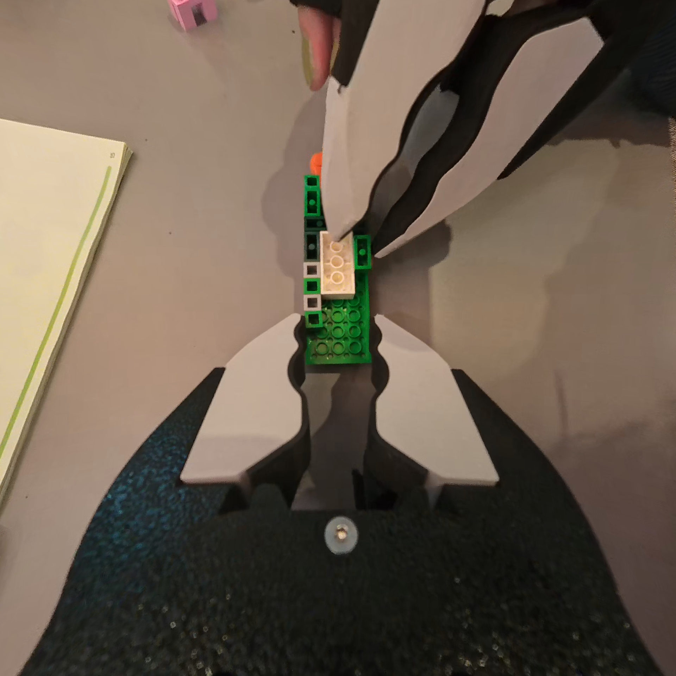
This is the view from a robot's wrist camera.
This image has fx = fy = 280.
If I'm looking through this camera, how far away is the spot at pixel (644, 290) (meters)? 0.173
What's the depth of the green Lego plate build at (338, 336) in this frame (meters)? 0.140
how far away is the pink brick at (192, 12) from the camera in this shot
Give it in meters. 0.176
